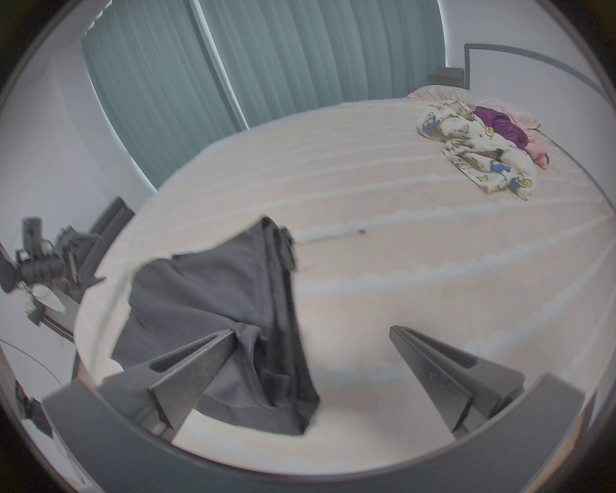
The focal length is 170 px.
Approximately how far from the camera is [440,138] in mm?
287

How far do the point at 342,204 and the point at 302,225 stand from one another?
0.210ft

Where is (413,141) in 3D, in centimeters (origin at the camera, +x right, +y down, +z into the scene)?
(24.2, -24.3, 31.1)

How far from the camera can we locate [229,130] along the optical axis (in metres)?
1.252

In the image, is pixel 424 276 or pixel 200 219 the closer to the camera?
pixel 424 276

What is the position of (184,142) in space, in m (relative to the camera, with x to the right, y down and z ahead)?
(-1.232, -1.038, 1.284)

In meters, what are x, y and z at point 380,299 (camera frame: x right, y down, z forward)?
(0.063, 0.046, 0.136)

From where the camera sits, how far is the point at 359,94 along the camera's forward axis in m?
1.011

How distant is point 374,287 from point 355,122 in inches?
22.99

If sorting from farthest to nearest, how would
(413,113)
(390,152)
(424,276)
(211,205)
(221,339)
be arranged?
1. (413,113)
2. (211,205)
3. (390,152)
4. (424,276)
5. (221,339)

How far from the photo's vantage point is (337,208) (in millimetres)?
222

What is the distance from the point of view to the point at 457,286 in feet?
0.393

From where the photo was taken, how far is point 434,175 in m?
0.218

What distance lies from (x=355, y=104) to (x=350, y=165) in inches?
32.41

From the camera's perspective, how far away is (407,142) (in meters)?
0.311

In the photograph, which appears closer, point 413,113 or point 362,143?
point 362,143

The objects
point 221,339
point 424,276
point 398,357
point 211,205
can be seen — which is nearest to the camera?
point 221,339

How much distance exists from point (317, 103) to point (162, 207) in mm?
1309

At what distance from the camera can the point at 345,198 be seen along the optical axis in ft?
0.760

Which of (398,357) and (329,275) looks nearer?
(398,357)

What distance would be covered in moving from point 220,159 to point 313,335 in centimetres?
73.9

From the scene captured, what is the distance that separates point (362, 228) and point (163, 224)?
1.622 feet
